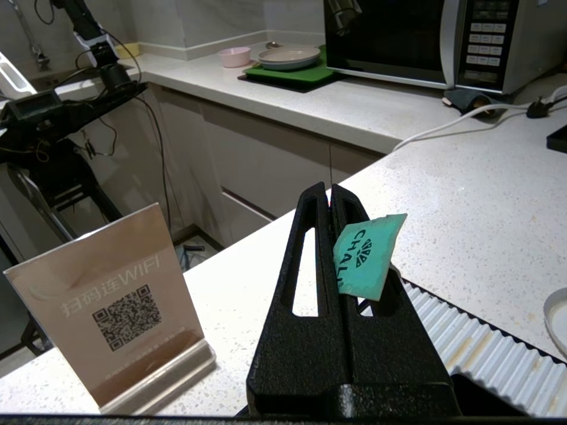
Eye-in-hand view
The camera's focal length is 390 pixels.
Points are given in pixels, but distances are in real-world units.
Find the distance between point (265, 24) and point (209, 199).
Around 79.3 centimeters.
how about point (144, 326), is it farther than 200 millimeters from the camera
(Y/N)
Y.
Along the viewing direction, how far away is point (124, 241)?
Approximately 26.7 centimeters.
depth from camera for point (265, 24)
Approximately 166.4 centimeters.
